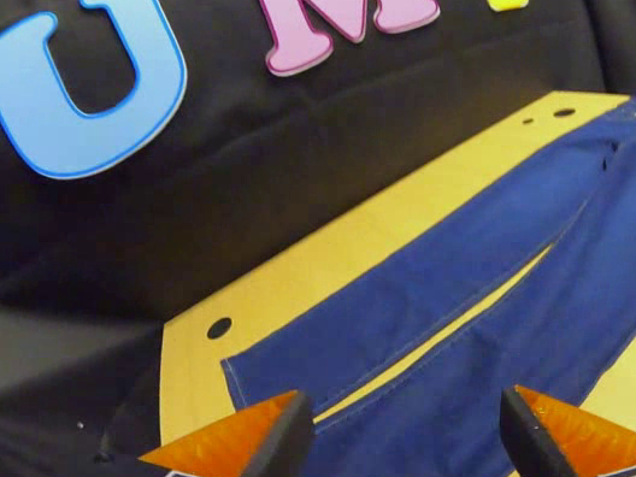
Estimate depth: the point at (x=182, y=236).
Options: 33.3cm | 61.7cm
61.7cm
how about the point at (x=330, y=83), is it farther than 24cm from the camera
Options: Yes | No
Yes
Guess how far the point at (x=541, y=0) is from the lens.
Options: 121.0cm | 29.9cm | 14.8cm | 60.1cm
60.1cm
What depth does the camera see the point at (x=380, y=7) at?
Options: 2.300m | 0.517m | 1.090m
0.517m
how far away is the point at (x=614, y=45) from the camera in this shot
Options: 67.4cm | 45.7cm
67.4cm
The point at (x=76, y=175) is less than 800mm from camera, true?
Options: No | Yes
Yes
